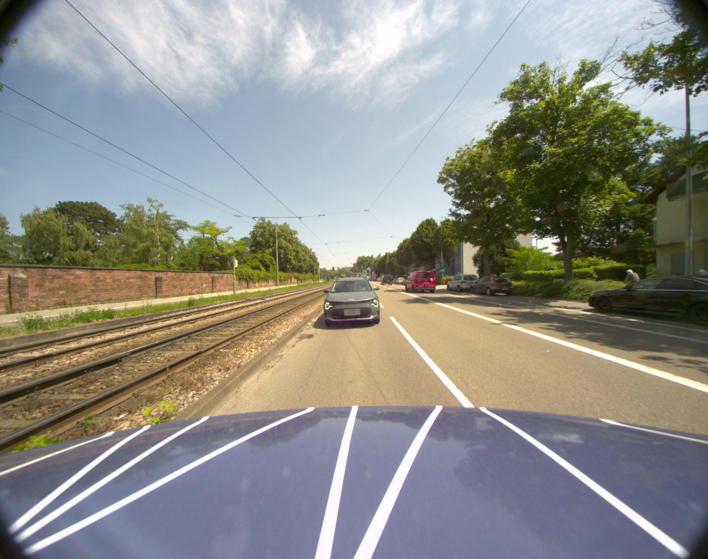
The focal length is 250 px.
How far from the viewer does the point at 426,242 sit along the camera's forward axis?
50.0 metres

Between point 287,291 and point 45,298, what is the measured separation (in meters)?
19.3

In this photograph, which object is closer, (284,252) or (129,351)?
(129,351)

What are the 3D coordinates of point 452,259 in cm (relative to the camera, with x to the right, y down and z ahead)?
(1650, -383, 4234)

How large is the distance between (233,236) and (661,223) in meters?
57.4

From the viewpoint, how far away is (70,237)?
123 ft

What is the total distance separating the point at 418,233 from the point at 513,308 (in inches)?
1688

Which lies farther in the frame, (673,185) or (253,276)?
(253,276)

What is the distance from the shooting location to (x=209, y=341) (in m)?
7.07

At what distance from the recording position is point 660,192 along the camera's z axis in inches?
673

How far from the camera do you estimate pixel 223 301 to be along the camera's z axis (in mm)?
16306

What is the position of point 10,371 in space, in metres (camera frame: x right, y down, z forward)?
(-6.19, 1.60, 4.46)

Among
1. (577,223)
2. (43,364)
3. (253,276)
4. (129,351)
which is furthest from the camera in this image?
(253,276)

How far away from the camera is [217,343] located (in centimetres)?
683

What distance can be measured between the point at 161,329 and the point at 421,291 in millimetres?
16772

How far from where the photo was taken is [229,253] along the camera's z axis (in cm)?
5490

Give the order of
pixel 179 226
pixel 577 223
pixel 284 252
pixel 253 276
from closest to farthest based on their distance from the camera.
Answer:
pixel 577 223 → pixel 253 276 → pixel 284 252 → pixel 179 226

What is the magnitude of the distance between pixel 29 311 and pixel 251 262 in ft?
89.1

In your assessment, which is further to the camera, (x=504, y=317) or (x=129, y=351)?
(x=504, y=317)

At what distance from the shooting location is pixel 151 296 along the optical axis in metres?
17.3

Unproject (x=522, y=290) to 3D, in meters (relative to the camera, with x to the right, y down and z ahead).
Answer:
(12.71, 0.61, 18.95)

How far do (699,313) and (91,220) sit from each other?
7070 cm

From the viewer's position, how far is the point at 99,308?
13103 millimetres
